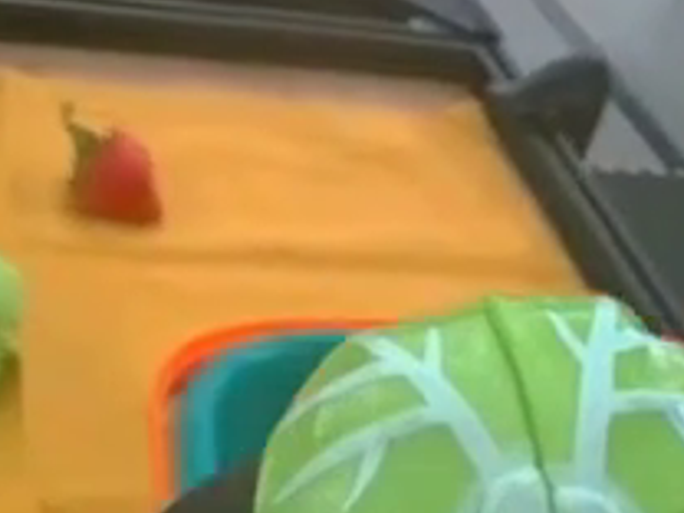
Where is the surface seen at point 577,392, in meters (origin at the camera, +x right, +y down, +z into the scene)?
(0.020, 0.012, 0.089)

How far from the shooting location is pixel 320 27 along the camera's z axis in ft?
1.759

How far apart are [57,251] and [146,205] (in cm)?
3.9

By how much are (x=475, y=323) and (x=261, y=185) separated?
13.89 inches

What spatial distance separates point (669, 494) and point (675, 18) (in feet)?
10.332

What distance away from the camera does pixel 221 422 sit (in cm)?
21.9

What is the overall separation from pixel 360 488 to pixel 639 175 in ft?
7.399

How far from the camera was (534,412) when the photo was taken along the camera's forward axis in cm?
8.7

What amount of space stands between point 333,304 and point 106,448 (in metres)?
0.110

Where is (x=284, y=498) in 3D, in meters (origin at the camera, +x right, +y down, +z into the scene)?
(-0.005, 0.021, 0.090)

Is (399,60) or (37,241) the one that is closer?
(37,241)

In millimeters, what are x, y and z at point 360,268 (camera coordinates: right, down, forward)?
(8, 5, 418)

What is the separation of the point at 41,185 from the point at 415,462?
0.351 meters

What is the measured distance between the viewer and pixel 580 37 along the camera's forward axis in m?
2.739

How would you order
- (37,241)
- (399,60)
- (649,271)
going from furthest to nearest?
(399,60) → (649,271) → (37,241)

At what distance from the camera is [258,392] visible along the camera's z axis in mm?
236

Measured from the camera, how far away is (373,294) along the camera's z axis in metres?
0.407

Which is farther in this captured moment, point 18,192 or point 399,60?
point 399,60

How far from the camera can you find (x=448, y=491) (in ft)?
0.275

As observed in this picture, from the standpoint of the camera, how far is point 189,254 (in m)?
0.401

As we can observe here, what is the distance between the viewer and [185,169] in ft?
1.451

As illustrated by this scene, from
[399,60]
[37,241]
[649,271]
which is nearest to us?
[37,241]
